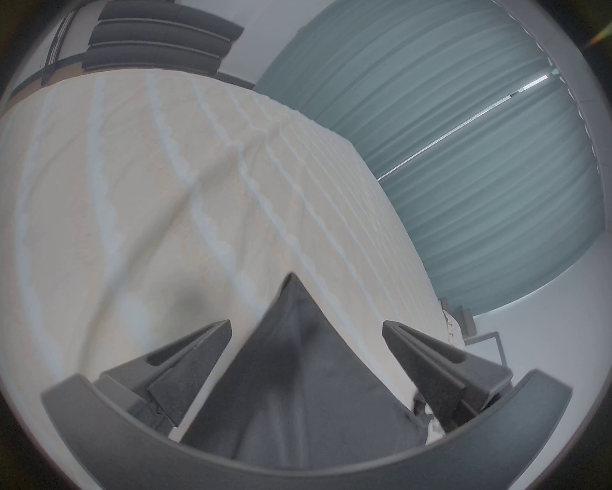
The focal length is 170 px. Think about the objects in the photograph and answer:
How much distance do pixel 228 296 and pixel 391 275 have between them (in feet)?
1.232

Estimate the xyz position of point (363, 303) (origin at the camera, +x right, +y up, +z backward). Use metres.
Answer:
(0.088, -0.086, -0.230)

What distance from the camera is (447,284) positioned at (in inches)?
48.98

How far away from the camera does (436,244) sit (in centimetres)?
116.5

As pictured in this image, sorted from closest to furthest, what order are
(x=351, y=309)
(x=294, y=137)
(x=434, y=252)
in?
(x=351, y=309), (x=294, y=137), (x=434, y=252)

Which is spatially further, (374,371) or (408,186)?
(408,186)

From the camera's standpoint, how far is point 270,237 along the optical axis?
0.162 m

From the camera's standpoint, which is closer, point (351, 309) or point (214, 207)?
point (214, 207)

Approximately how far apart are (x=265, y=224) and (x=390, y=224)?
24.49 inches

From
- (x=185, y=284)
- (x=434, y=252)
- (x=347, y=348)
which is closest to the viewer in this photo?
(x=185, y=284)

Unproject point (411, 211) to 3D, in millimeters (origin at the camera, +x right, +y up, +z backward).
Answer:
(849, 270, -1163)

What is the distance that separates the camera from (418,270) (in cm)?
72.4

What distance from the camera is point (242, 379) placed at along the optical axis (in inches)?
3.37

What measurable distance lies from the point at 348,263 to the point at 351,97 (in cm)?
148.4

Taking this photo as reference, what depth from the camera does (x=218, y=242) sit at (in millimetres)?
121

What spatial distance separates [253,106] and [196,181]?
260 millimetres

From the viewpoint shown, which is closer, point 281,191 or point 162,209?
point 162,209

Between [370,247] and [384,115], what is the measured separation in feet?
4.149

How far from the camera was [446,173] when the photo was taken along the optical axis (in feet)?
3.034

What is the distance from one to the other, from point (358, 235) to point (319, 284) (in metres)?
0.175

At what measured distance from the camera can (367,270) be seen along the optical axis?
28.3cm

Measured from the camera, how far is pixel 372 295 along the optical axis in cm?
25.9

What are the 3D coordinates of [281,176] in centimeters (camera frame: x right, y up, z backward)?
(-3.2, 9.6, -21.9)
